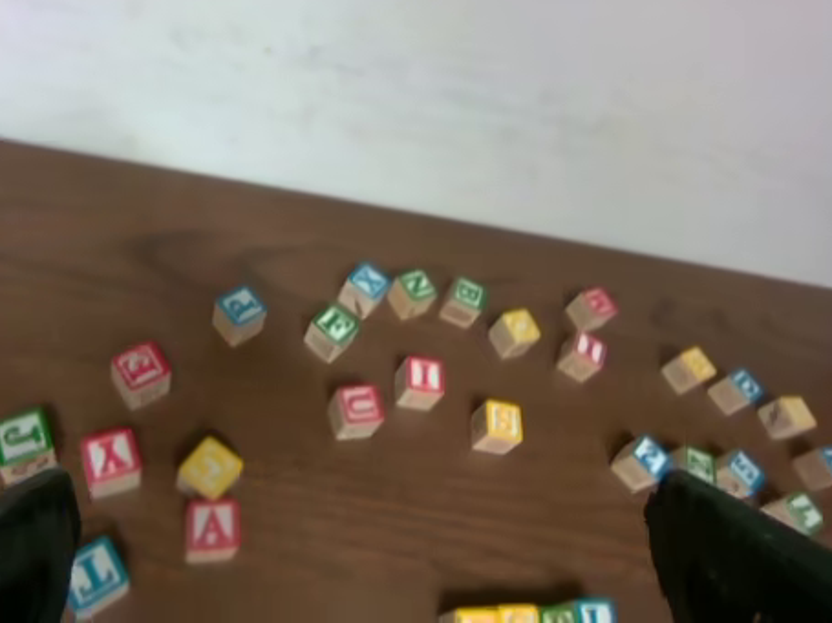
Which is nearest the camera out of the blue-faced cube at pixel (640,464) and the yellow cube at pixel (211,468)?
The yellow cube, I think.
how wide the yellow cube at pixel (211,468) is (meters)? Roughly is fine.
Probably around 0.03 m.
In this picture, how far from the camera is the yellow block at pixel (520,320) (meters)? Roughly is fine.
Its depth is about 0.53 m.
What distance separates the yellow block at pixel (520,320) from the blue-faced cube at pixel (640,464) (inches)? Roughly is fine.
6 in
